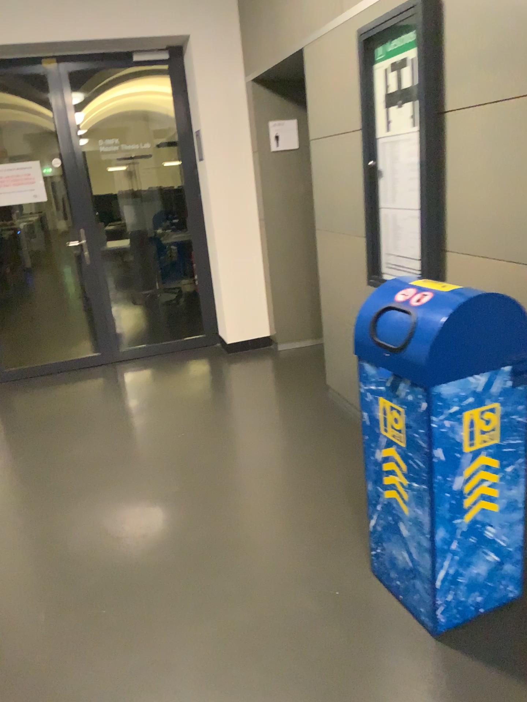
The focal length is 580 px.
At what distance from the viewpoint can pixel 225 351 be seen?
193 inches

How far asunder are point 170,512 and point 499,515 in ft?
4.79

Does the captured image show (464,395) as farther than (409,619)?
No

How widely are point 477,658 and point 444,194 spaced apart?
1615 mm

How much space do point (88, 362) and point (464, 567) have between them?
12.5 ft

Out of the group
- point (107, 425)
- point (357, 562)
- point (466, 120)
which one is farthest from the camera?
point (107, 425)

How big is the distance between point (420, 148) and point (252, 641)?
1930 mm

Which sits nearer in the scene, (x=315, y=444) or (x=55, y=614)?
(x=55, y=614)

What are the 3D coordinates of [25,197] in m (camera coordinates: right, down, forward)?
(-1.81, -1.11, 4.43)

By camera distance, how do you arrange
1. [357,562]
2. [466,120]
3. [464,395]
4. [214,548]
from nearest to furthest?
[464,395]
[466,120]
[357,562]
[214,548]

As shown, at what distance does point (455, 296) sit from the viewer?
1.63m

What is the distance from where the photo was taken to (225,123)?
4496 millimetres

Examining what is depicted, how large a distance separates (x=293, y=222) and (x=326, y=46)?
5.17 feet

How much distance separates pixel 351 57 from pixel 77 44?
219 centimetres

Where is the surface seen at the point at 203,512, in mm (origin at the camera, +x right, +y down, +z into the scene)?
(-265, 761, 2609)

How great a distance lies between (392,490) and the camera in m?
1.86

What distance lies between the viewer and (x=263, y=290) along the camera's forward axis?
474 centimetres

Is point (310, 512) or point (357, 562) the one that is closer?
point (357, 562)

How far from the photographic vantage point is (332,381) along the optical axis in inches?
156

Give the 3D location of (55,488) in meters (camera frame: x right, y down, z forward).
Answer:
(-1.05, 0.73, 2.95)

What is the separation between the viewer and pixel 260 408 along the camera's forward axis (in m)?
3.66

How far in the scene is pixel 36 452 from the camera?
3.38 meters

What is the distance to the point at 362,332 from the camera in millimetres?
1915
